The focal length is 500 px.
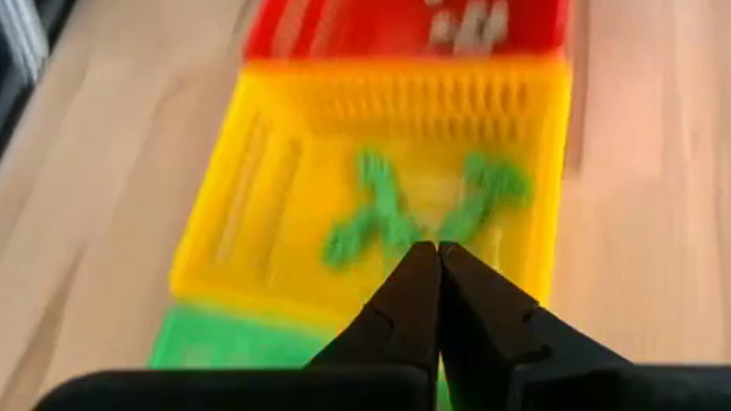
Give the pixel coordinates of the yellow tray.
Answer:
(533, 177)

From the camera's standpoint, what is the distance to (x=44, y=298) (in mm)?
327

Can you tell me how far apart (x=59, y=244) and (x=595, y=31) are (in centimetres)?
34.9

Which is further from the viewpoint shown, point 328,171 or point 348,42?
point 348,42

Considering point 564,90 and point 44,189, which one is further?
point 44,189

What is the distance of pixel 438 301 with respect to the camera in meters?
0.079

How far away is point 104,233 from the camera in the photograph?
32.7 centimetres

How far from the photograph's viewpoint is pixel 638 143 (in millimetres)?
217

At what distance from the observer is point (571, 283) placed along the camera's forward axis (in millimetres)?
210

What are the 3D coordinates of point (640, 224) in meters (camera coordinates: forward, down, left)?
(0.206, 0.008, -0.116)

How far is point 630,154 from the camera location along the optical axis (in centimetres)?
21.7

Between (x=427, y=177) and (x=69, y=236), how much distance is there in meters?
0.244

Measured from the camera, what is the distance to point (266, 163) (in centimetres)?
25.5

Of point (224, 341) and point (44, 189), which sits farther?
point (44, 189)

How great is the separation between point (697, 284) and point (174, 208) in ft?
0.904

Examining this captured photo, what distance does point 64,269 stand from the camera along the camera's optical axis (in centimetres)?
32.9

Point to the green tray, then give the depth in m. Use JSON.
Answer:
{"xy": [207, 340], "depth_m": 0.205}

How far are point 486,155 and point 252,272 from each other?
0.415 ft

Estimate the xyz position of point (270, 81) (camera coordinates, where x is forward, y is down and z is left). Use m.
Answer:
(0.243, -0.060, 0.046)
